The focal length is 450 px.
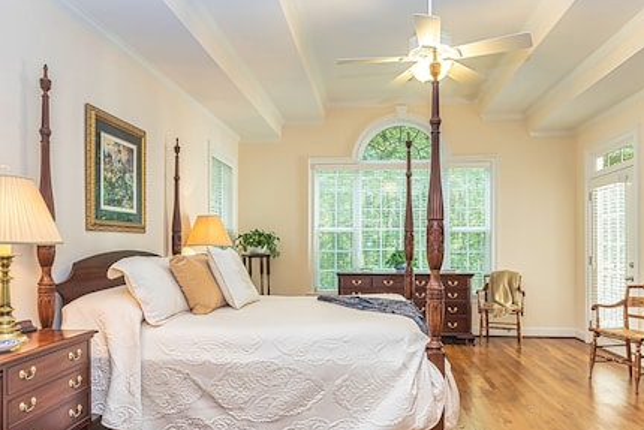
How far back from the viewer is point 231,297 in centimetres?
306

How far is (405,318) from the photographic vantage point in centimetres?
257

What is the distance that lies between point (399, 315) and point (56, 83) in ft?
7.84

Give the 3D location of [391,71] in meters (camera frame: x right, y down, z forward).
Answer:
(0.77, -1.56, 5.07)

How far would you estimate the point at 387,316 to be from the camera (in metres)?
2.60

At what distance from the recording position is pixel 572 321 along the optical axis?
566cm

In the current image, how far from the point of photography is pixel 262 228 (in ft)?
20.4

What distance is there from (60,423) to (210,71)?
2782mm

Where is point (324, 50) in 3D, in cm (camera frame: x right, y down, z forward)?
(3, -159, 455)

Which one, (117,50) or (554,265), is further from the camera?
(554,265)

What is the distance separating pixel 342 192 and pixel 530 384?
3363 mm

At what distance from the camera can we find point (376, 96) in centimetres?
589

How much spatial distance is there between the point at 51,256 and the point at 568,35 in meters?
3.94

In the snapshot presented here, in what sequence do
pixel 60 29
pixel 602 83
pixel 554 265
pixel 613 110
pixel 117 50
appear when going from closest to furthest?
pixel 60 29
pixel 117 50
pixel 602 83
pixel 613 110
pixel 554 265

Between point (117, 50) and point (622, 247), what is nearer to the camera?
point (117, 50)

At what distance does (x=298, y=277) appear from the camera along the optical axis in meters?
6.14

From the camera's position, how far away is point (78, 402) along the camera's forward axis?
2127 millimetres

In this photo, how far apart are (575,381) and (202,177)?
4079mm

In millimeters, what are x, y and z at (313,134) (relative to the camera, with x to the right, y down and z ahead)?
(-103, -1084, 6266)

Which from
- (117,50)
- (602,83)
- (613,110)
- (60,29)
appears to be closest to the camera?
(60,29)

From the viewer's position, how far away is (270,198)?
6.24 m

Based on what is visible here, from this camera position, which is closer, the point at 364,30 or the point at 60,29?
the point at 60,29

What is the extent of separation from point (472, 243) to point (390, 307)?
3451 mm
